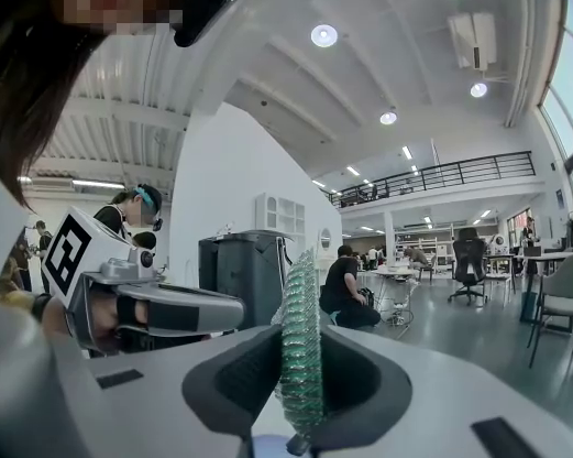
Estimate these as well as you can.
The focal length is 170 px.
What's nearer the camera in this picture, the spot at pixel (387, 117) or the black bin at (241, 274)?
the black bin at (241, 274)

